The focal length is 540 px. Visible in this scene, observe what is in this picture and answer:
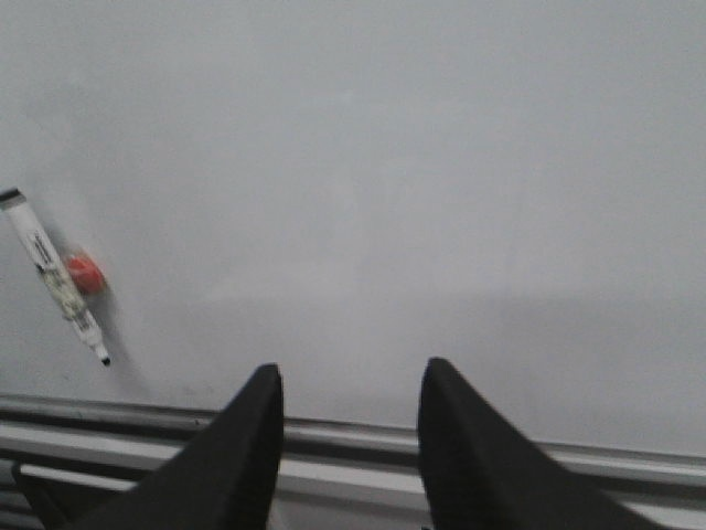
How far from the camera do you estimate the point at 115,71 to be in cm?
29.2

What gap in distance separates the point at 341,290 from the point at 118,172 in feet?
0.497

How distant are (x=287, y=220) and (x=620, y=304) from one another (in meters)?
0.175

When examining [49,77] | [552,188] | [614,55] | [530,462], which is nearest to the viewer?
[530,462]

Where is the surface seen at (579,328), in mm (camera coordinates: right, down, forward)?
(112, 38, 273)

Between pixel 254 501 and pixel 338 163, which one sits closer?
pixel 254 501

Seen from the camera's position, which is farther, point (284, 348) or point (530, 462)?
point (284, 348)

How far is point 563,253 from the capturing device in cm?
25.7

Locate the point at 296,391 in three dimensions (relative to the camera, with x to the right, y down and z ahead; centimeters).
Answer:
(-4.1, 9.3, 36.5)

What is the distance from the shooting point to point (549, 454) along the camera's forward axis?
1.029 ft

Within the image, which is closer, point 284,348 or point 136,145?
point 136,145

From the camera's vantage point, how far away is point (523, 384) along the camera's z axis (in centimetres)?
30.1

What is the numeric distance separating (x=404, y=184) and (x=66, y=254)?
25.1 centimetres

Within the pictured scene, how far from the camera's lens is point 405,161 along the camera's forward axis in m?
0.262

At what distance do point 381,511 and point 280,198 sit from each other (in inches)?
10.07

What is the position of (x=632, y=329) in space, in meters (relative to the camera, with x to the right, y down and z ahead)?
(0.133, 0.037, 0.264)

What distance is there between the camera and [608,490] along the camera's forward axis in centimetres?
32.0

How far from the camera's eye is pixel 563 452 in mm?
312

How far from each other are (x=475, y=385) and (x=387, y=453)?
0.093 meters

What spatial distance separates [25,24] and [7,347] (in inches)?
11.19

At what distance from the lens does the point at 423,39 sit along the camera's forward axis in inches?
9.17

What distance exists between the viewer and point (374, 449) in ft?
1.206

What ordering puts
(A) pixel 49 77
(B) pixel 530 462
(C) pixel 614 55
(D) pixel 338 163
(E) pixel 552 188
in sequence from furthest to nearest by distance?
(A) pixel 49 77, (D) pixel 338 163, (E) pixel 552 188, (C) pixel 614 55, (B) pixel 530 462
